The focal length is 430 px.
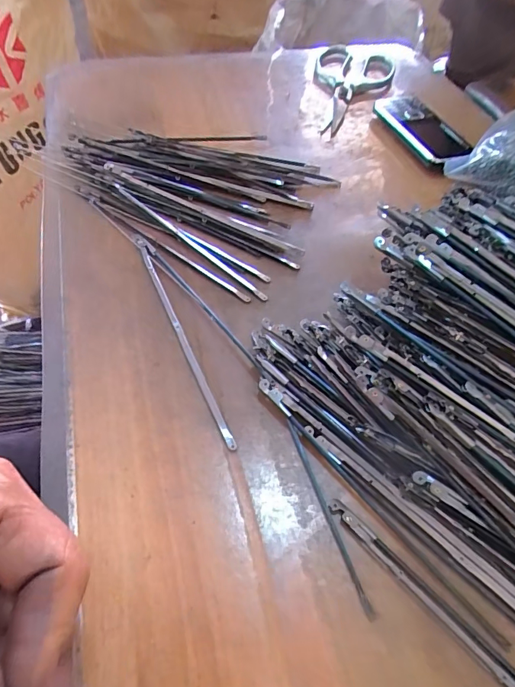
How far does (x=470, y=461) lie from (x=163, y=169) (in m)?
0.336

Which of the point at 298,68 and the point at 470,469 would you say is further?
the point at 298,68

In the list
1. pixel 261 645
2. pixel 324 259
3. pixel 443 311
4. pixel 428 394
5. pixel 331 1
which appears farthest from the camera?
pixel 331 1

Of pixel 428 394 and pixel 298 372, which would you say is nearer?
pixel 428 394

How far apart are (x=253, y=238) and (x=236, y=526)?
21.8 cm

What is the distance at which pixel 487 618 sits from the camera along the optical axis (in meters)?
0.200

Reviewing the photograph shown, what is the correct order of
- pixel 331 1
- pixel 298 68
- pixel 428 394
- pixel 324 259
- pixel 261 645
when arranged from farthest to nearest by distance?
pixel 331 1 > pixel 298 68 > pixel 324 259 > pixel 428 394 > pixel 261 645

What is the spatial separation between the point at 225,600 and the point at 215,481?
5.6 cm

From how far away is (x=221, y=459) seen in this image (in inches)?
9.48

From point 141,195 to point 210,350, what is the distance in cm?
16.8

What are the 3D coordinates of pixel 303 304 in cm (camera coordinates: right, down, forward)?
(3.3, -2.9, 31.1)

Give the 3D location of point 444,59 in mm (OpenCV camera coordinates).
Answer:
(375, -570, 858)

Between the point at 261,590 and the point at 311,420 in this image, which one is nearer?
the point at 261,590

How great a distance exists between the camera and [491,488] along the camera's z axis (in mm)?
206

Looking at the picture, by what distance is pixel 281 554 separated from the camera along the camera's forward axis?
0.697ft

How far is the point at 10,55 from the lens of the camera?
27.30 inches

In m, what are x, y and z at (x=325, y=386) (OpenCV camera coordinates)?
(0.041, 0.026, 0.257)

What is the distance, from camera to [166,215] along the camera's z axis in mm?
353

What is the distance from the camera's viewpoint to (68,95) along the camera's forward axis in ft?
1.540

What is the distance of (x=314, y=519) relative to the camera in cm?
22.3

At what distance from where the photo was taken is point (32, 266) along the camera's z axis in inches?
31.50

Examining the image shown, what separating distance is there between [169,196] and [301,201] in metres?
0.115

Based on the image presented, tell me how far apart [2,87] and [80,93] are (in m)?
0.320
